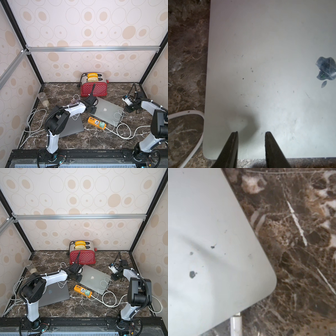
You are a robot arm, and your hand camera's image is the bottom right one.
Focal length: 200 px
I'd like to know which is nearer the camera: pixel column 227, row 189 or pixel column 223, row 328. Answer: pixel column 227, row 189
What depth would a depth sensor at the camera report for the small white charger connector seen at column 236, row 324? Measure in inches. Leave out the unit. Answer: 5
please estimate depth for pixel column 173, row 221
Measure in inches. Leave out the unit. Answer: 5
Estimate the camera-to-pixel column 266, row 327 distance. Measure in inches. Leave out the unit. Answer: 5
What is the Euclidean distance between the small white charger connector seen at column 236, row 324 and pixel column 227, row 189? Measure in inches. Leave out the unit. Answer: 3
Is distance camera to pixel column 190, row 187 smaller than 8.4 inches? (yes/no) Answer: Yes.
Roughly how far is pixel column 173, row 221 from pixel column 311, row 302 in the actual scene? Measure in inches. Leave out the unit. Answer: 4
